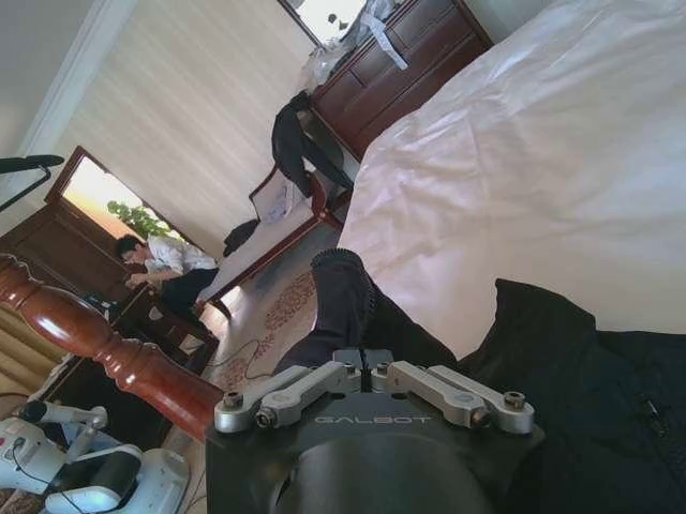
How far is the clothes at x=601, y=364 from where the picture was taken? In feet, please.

1.0 feet

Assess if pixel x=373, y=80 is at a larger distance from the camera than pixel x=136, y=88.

No

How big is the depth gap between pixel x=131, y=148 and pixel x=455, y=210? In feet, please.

10.8 feet

